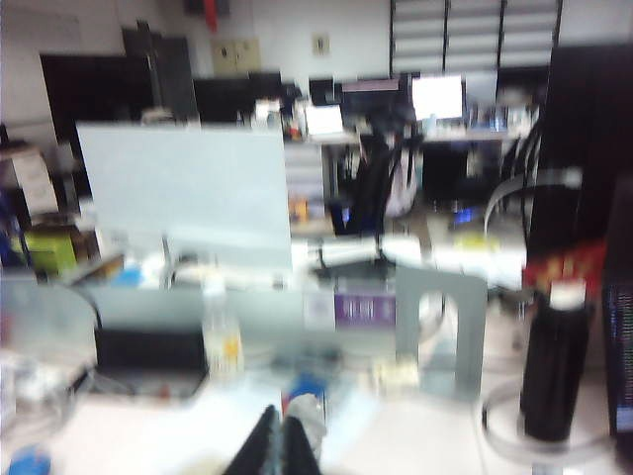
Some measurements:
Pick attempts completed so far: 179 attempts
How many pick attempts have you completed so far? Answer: I have completed 179 pick attempts so far.
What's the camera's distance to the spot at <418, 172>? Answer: ~390.2 centimeters.
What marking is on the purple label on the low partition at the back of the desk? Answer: It has pale, blurry marks that look like writing.
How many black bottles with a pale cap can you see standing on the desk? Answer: There is one black bottle with a pale cap.
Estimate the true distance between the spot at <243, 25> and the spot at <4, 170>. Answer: ~286.1 centimeters.
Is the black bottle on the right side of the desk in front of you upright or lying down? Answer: Upright
